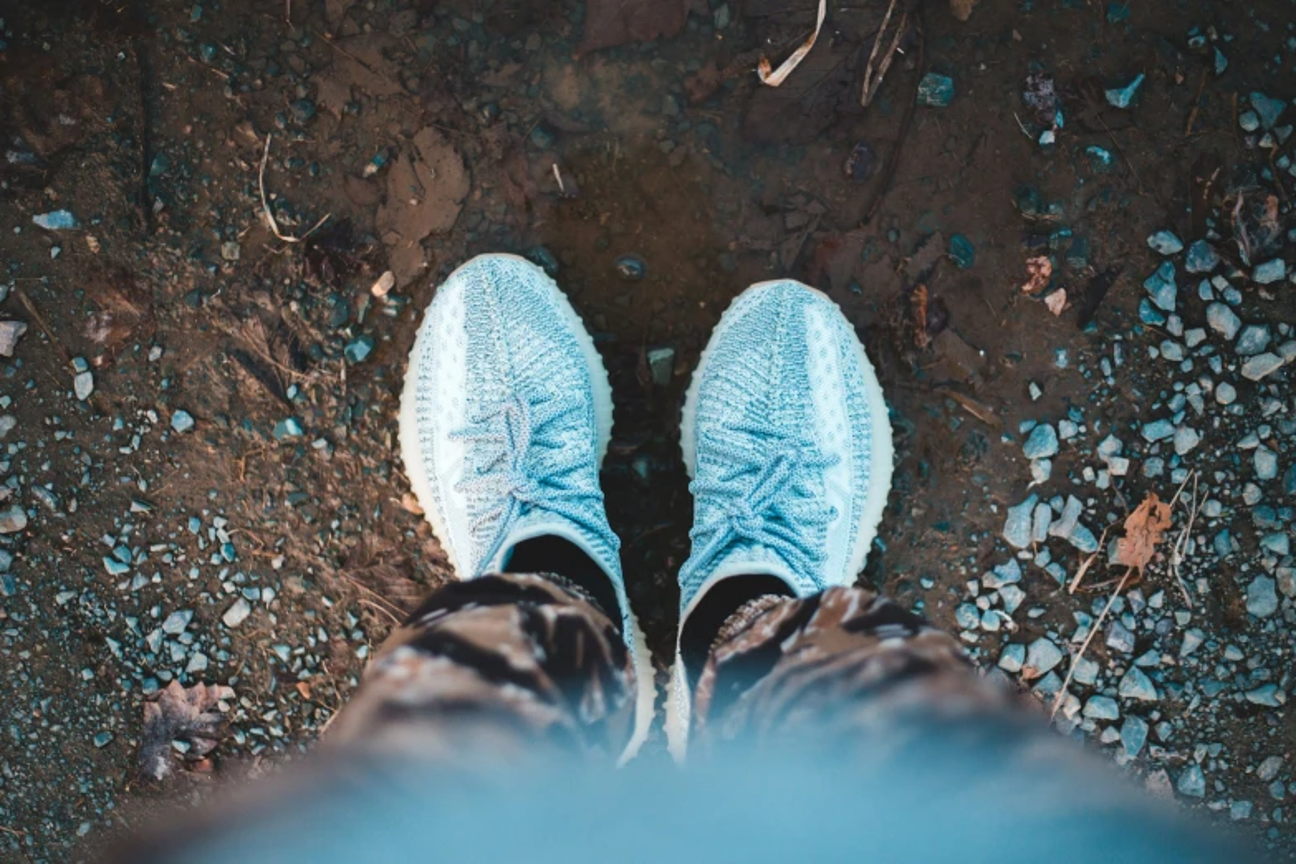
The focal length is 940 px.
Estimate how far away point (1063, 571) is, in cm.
55.3
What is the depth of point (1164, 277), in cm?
53.7
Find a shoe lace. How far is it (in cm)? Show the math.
Location: (527, 467)
Opposite edges: (494, 556), (520, 396)
Span in the image = sqrt((520 - 494)^2 + (556 - 396)^2) = 162 px
Physical span ≈ 9.2 cm
Depth = focal length * physical span / span in the image = 940 * 9.2 / 162 = 53.4 cm
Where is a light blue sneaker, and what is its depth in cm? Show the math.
Location: (515, 429)
Opposite edges: (465, 265), (624, 757)
Span in the image = sqrt((624 - 465)^2 + (757 - 265)^2) = 517 px
Physical span ≈ 29.9 cm
Depth = focal length * physical span / span in the image = 940 * 29.9 / 517 = 54.4 cm
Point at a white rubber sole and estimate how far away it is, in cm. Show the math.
Location: (603, 442)
Opposite edges: (449, 278), (643, 745)
Span in the image = sqrt((643 - 449)^2 + (745 - 278)^2) = 506 px
Physical span ≈ 29.6 cm
Depth = focal length * physical span / span in the image = 940 * 29.6 / 506 = 55.0 cm
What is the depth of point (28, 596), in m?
0.58
